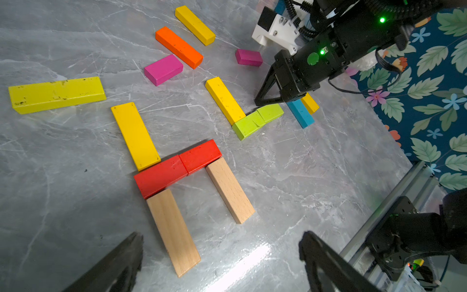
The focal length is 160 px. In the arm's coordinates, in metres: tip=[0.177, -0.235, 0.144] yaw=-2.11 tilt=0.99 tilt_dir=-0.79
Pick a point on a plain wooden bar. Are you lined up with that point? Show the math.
Plain wooden bar: at (172, 231)
Spot straight below the gripper: (189, 237)
Gap right in the image ≈ -0.021 m
Gap up in the image ≈ 0.006 m
Image right, in the arm's axes = (cos(yaw), sin(yaw)) = (cos(-2.11), sin(-2.11)) = (-0.513, -0.858)
Image up, in the arm's axes = (-sin(yaw), cos(yaw)) = (0.858, -0.513)
Move = gap right × image right + gap up × image up = -0.021 × (-0.513, -0.858) + 0.006 × (0.858, -0.513) = (0.016, 0.015) m
Target = tip + move = (0.177, -0.235) + (0.016, 0.015) = (0.193, -0.220) m
Distance to move = √(0.016² + 0.015²) = 0.022 m
Lined up (within 0.02 m)? 0.022 ≥ 0.02, so no
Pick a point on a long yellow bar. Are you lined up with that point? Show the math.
Long yellow bar: at (224, 100)
Spot straight below the gripper: (189, 237)
Gap right in the image ≈ 0.039 m
Gap up in the image ≈ 0.206 m
Image right, in the arm's axes = (cos(yaw), sin(yaw)) = (cos(-2.11), sin(-2.11)) = (-0.513, -0.858)
Image up, in the arm's axes = (-sin(yaw), cos(yaw)) = (0.858, -0.513)
Move = gap right × image right + gap up × image up = 0.039 × (-0.513, -0.858) + 0.206 × (0.858, -0.513) = (0.157, -0.139) m
Target = tip + move = (0.177, -0.235) + (0.157, -0.139) = (0.334, -0.374) m
Distance to move = √(0.157² + (-0.139)²) = 0.210 m
Lined up (within 0.02 m)? 0.210 ≥ 0.02, so no
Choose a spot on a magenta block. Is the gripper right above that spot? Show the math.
Magenta block: at (162, 69)
Spot straight below the gripper: (189, 237)
Gap right in the image ≈ -0.071 m
Gap up in the image ≈ 0.232 m
Image right, in the arm's axes = (cos(yaw), sin(yaw)) = (cos(-2.11), sin(-2.11)) = (-0.513, -0.858)
Image up, in the arm's axes = (-sin(yaw), cos(yaw)) = (0.858, -0.513)
Move = gap right × image right + gap up × image up = -0.071 × (-0.513, -0.858) + 0.232 × (0.858, -0.513) = (0.235, -0.058) m
Target = tip + move = (0.177, -0.235) + (0.235, -0.058) = (0.412, -0.293) m
Distance to move = √(0.235² + (-0.058)²) = 0.242 m
Lined up (within 0.02 m)? 0.242 ≥ 0.02, so no
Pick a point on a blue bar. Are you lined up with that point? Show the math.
Blue bar: at (300, 114)
Spot straight below the gripper: (189, 237)
Gap right in the image ≈ 0.215 m
Gap up in the image ≈ 0.224 m
Image right, in the arm's axes = (cos(yaw), sin(yaw)) = (cos(-2.11), sin(-2.11)) = (-0.513, -0.858)
Image up, in the arm's axes = (-sin(yaw), cos(yaw)) = (0.858, -0.513)
Move = gap right × image right + gap up × image up = 0.215 × (-0.513, -0.858) + 0.224 × (0.858, -0.513) = (0.082, -0.299) m
Target = tip + move = (0.177, -0.235) + (0.082, -0.299) = (0.259, -0.534) m
Distance to move = √(0.082² + (-0.299)²) = 0.310 m
Lined up (within 0.02 m)? 0.310 ≥ 0.02, so no
